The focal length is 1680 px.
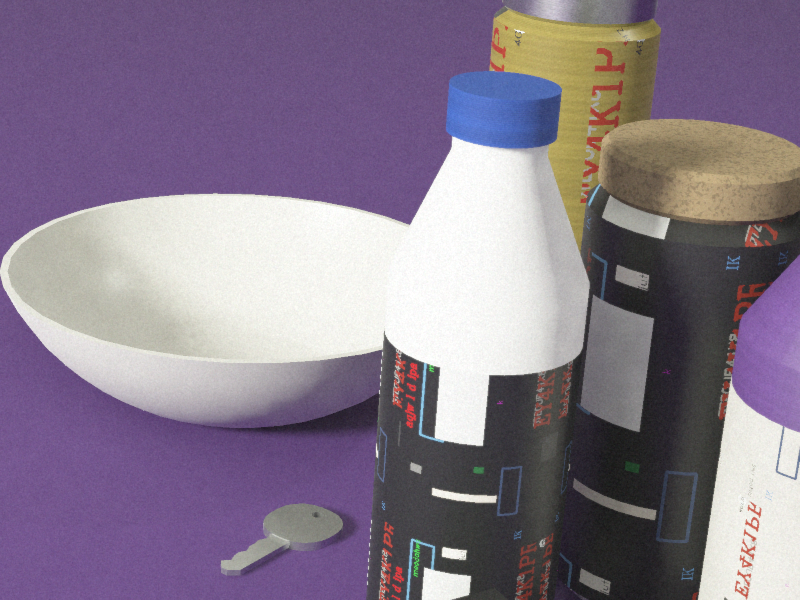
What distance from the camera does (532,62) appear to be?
73.4 cm

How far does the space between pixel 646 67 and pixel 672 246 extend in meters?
0.275

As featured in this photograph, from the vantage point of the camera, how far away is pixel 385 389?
47.0 cm

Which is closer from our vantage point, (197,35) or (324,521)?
(324,521)

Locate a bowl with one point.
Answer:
[213, 303]

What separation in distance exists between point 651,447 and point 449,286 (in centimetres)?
10.2

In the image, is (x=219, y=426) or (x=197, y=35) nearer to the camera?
(x=219, y=426)

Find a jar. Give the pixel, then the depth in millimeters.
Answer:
[666,342], 495 millimeters

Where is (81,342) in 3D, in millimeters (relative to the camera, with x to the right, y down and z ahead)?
(-113, 15, 597)

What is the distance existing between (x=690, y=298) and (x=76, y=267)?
0.311 m

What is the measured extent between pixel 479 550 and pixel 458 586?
0.013 m

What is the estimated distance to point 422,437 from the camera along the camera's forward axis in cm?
46.0

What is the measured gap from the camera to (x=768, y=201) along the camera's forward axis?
483mm

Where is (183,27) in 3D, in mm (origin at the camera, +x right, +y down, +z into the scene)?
(-164, -207, 1277)

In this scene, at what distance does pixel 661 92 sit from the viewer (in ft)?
3.884

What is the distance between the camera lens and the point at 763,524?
1.496ft

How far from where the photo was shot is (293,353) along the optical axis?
2.321 feet

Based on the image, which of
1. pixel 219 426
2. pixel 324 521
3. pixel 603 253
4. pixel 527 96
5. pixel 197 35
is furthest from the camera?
pixel 197 35

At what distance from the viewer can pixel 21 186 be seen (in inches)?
35.49
